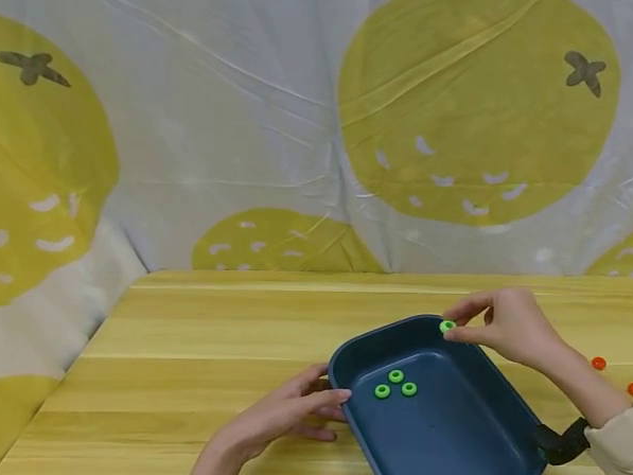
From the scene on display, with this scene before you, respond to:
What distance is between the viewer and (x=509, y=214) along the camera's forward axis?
2.095 ft

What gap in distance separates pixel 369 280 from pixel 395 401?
0.764 ft

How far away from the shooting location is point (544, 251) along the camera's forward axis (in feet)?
2.19

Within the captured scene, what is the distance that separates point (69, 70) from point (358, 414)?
0.54 metres

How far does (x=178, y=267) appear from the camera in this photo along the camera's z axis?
2.712ft

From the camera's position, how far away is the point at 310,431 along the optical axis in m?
0.55

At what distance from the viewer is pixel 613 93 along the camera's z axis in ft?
1.68

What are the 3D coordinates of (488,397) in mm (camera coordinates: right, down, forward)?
(191, 203, 534)

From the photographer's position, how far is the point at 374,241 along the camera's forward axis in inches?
28.51

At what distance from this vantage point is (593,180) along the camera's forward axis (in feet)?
1.91

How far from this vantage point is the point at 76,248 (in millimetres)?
723

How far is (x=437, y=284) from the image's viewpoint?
2.410ft

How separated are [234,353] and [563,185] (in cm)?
48.0

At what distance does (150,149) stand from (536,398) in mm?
566

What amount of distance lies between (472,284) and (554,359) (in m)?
0.35

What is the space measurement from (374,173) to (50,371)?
45.9 cm

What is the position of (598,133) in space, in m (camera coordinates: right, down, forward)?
(0.331, -0.142, 0.546)

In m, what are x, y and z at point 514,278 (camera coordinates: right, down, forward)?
(0.293, 0.067, 0.710)
